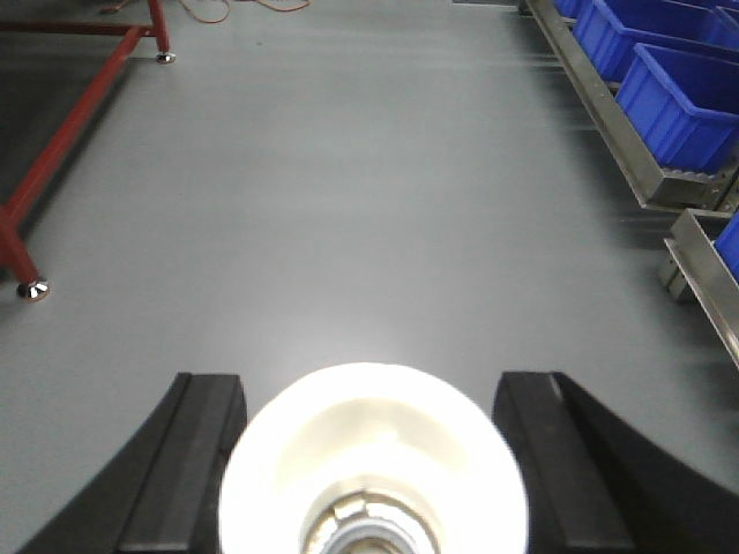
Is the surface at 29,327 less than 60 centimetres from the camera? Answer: no
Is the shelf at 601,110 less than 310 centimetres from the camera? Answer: yes
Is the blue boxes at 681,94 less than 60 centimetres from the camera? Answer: no
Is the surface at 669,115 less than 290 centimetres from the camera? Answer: yes
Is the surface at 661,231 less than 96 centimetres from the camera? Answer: no
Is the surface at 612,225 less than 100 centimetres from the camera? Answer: no
